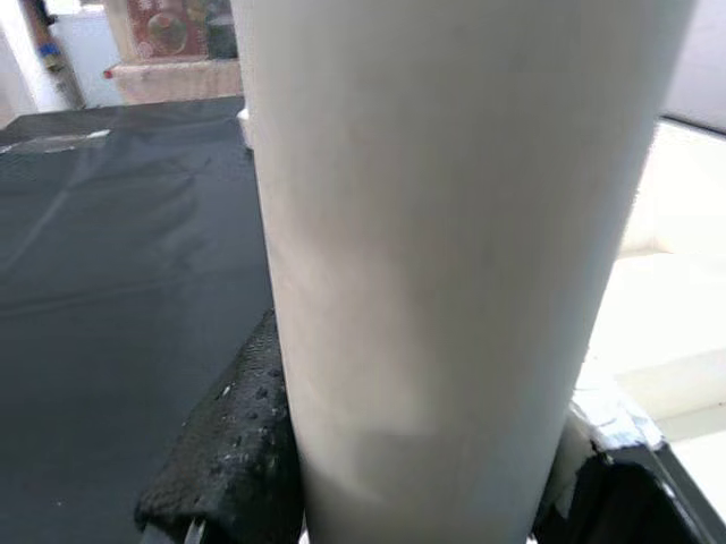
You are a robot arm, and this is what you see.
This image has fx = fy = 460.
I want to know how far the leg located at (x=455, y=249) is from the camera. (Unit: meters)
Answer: 0.050 metres
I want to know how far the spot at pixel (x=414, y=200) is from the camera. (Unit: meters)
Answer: 0.048 metres
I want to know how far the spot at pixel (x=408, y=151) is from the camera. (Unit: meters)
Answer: 0.045 metres
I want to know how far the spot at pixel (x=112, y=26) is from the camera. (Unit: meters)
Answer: 1.210 metres
